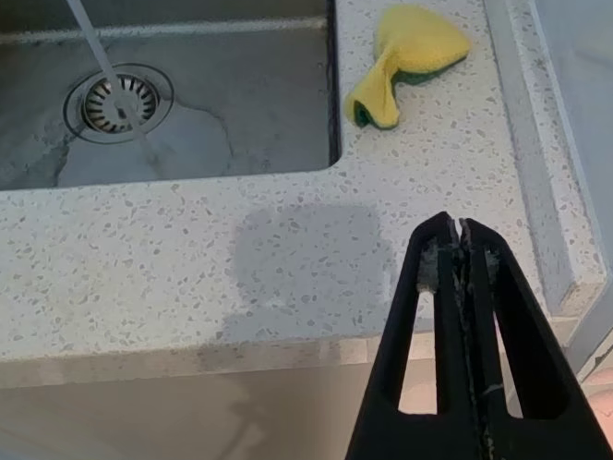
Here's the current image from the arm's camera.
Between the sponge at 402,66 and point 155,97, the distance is 39.5 cm.
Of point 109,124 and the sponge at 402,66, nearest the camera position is the sponge at 402,66.
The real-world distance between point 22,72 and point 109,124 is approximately 13.5 cm.
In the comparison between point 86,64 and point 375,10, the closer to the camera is point 375,10.
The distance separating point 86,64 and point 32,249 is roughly 45.1 cm.
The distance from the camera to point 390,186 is 33.6 cm.
